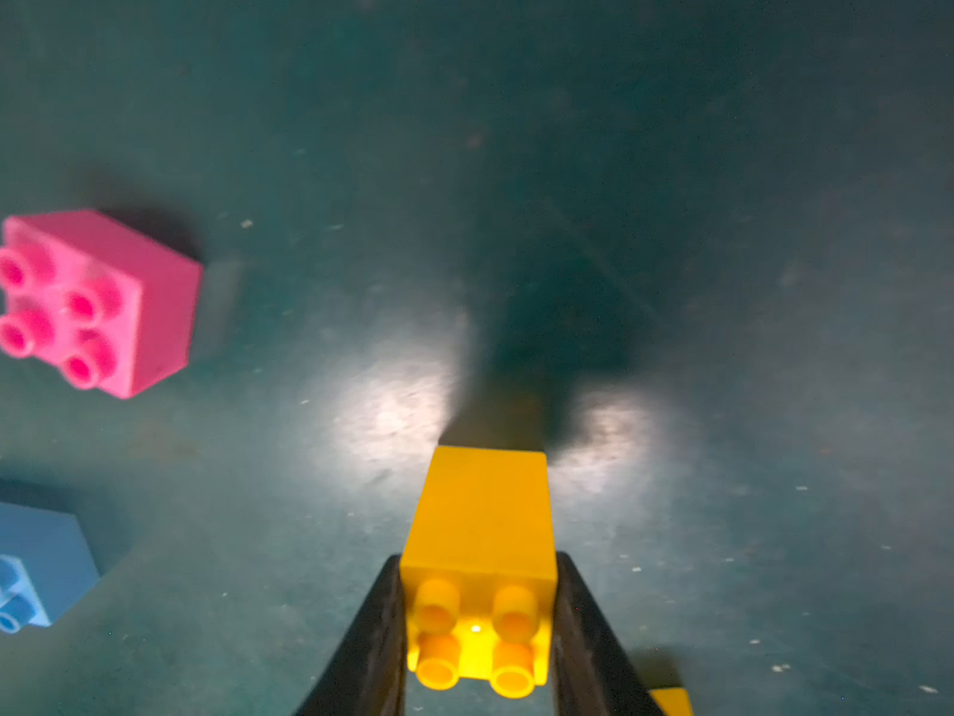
Depth reading at the yellow brick seen at (480, 565)? Roughly is fine. Write numbers in words.
eighty millimetres

Looking at the yellow brick seen at (480, 565), how wide is it? Roughly is fine. Write numbers in words.
thirty-one millimetres

How far does the pink brick seen at (98, 289) lie from the point of view of this shot? Roughly is fine. Write numbers in words.
ninety millimetres

Can you measure the pink brick seen at (98, 289) to the yellow brick seen at (480, 565)? Roughly is fine. Write numbers in words.
one hundred one millimetres

